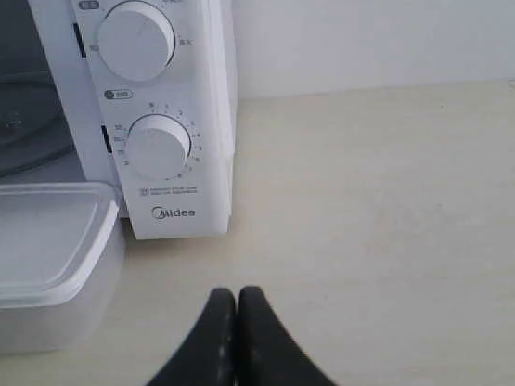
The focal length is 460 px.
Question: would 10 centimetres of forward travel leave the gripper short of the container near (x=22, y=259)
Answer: yes

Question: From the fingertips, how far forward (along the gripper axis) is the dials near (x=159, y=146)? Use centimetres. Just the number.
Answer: 21.7

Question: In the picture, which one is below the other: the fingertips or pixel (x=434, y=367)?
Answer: pixel (x=434, y=367)

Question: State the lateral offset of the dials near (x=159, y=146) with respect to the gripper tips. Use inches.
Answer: left by 2.1

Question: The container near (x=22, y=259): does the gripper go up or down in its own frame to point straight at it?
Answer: down

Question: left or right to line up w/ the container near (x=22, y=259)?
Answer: left

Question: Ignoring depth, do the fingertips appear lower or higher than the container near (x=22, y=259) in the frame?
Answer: lower

